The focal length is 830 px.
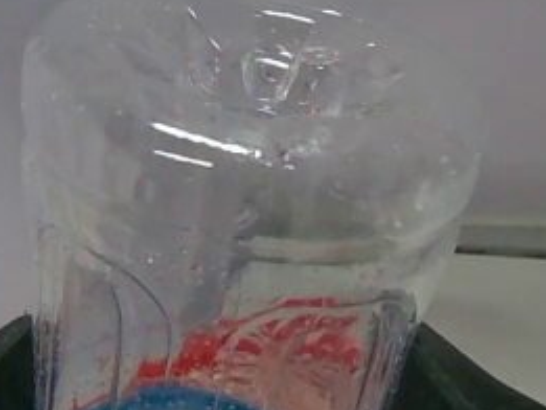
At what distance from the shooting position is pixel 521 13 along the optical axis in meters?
0.506

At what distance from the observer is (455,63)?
56.8 centimetres

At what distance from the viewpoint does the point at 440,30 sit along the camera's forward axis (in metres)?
0.547

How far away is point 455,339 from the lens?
63.2 cm

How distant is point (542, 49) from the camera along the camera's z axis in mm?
522

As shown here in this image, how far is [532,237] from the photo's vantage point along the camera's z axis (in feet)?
2.185

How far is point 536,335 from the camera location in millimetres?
595
